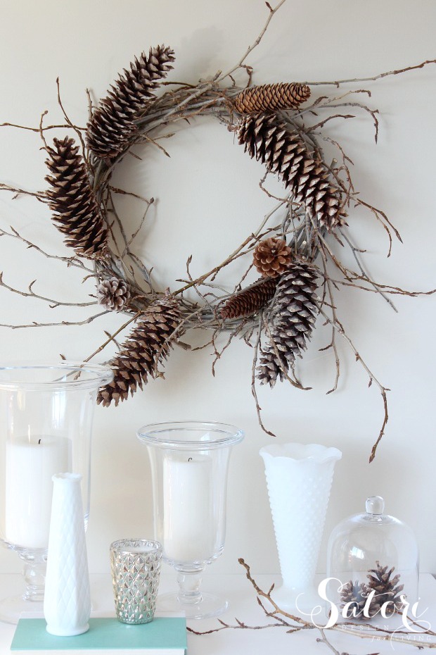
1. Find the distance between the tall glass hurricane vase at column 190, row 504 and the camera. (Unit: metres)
Measured from the camera, the tall glass hurricane vase at column 190, row 504 is 1.4 metres away.
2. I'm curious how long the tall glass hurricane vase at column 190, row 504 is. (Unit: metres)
The physical length of the tall glass hurricane vase at column 190, row 504 comes to roughly 0.3 metres.
